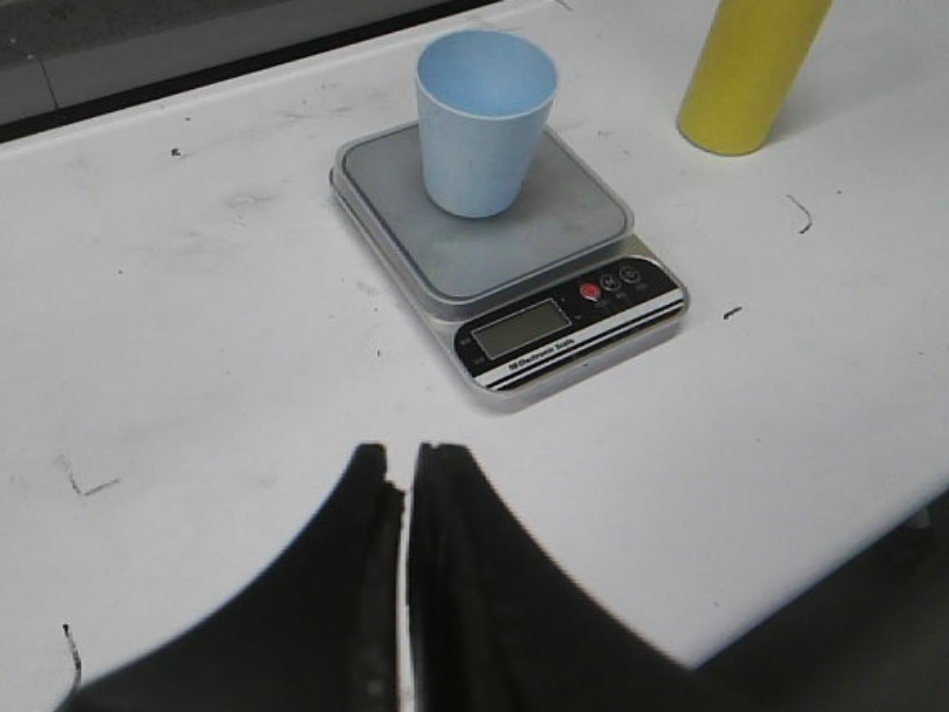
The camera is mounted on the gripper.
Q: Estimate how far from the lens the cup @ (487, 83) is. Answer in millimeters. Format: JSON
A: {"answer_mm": 458}
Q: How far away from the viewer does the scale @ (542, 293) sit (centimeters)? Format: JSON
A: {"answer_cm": 45.9}
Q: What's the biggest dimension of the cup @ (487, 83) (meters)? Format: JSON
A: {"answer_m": 0.099}
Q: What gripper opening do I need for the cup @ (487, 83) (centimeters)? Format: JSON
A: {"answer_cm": 6.4}
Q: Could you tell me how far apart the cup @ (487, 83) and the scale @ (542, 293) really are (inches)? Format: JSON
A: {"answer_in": 4.8}
